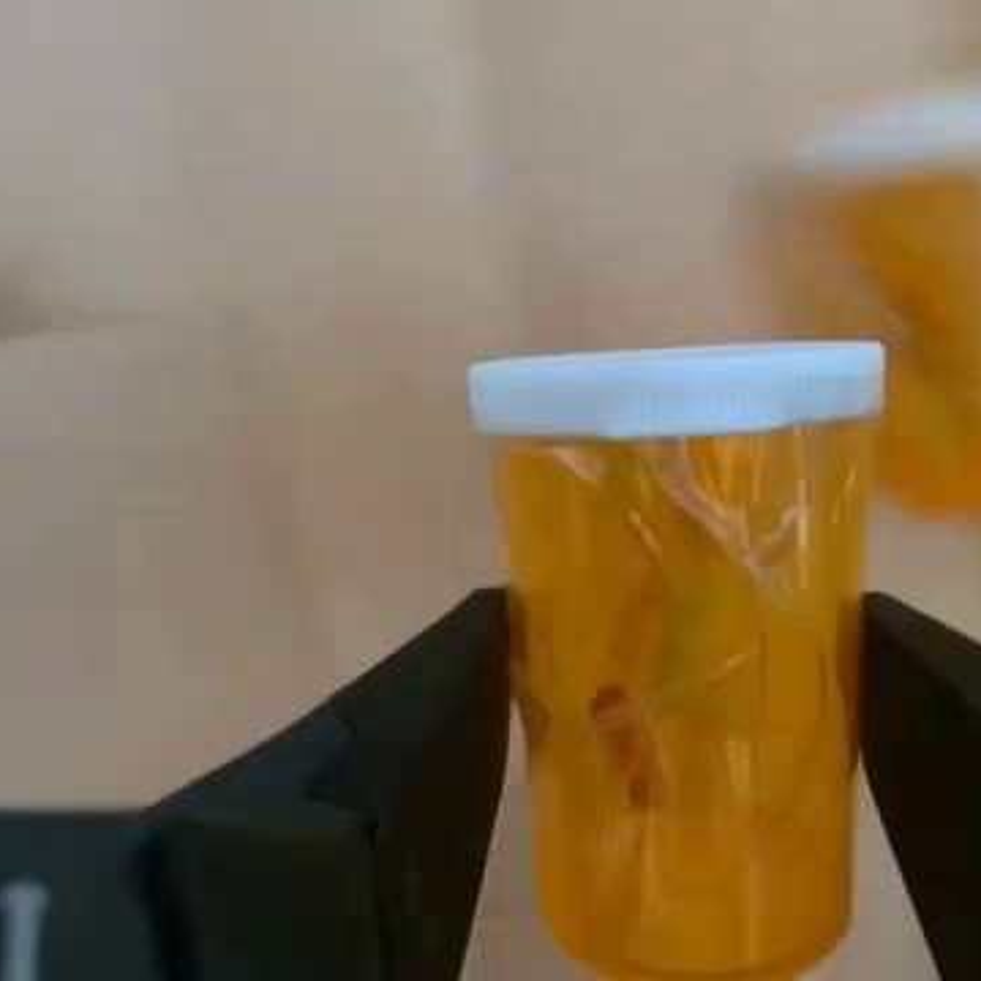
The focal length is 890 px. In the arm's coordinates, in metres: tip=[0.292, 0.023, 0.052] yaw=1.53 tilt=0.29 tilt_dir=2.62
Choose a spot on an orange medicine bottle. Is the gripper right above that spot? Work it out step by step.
Orange medicine bottle: at (679, 682)
Spot straight below the gripper: (679, 642)
Offset right in the picture: about -0.005 m
Offset up in the picture: about 0.001 m
Picture right, in the arm's axes = (cos(yaw), sin(yaw)) = (cos(1.53), sin(1.53)) = (0.041, 0.999)
Picture up, in the arm's axes = (-sin(yaw), cos(yaw)) = (-0.999, 0.041)
Move = offset right * picture right + offset up * picture up = -0.005 * (0.041, 0.999) + 0.001 * (-0.999, 0.041) = (-0.001, -0.005) m
New position = tip + move = (0.292, 0.023) + (-0.001, -0.005) = (0.291, 0.018) m
Length of the move = sqrt((-0.001)^2 + (-0.005)^2) = 0.005 m
Lined up (within 0.02 m)? 0.005 < 0.02, so yes
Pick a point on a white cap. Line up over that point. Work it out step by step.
White cap: at (679, 391)
Spot straight below the gripper: (679, 642)
Offset right in the picture: about -0.005 m
Offset up in the picture: about 0.031 m
Picture right, in the arm's axes = (cos(yaw), sin(yaw)) = (cos(1.53), sin(1.53)) = (0.041, 0.999)
Picture up, in the arm's axes = (-sin(yaw), cos(yaw)) = (-0.999, 0.041)
Move = offset right * picture right + offset up * picture up = -0.005 * (0.041, 0.999) + 0.031 * (-0.999, 0.041) = (-0.031, -0.004) m
New position = tip + move = (0.292, 0.023) + (-0.031, -0.004) = (0.261, 0.019) m
Length of the move = sqrt((-0.031)^2 + (-0.004)^2) = 0.031 m
Already lined up (within 0.02 m)? 0.031 >= 0.02, so no
